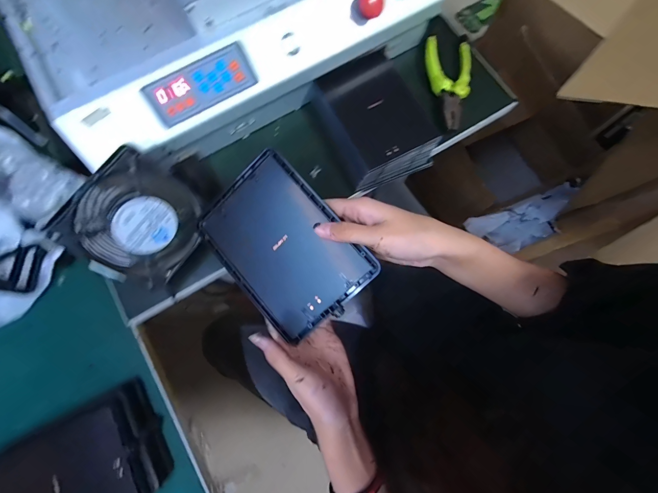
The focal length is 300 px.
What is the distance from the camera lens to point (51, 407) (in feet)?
1.144

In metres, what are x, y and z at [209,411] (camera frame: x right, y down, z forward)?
(-0.426, 0.590, 1.067)

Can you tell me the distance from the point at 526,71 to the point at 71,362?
980 mm

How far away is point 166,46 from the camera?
31.2 centimetres

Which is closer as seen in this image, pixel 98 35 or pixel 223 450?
pixel 98 35

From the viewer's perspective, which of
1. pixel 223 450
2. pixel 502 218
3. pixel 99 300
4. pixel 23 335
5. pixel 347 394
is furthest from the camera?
pixel 223 450

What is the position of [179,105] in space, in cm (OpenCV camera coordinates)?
(-16.1, -15.2, 32.1)

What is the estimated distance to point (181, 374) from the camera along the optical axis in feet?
3.409

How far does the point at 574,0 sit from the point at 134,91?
111.1 centimetres

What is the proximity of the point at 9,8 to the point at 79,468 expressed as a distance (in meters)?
0.505

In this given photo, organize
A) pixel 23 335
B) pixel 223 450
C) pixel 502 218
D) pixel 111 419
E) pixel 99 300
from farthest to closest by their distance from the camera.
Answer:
pixel 223 450 → pixel 502 218 → pixel 99 300 → pixel 23 335 → pixel 111 419

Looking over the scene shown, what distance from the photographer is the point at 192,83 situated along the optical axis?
31.8 centimetres

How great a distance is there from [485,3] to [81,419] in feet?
6.738

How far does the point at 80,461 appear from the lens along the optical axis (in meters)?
0.329

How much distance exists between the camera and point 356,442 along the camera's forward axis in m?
0.283

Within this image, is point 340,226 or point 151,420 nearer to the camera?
point 340,226

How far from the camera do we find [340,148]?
39.6 centimetres

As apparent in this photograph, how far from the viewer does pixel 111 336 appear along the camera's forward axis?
1.377ft

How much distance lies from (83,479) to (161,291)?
210mm

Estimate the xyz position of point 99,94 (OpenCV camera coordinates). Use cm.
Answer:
(-23.5, -15.5, 30.3)

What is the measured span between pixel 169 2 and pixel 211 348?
24.21 inches

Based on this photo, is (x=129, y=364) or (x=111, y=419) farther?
(x=129, y=364)

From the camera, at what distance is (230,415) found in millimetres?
1093
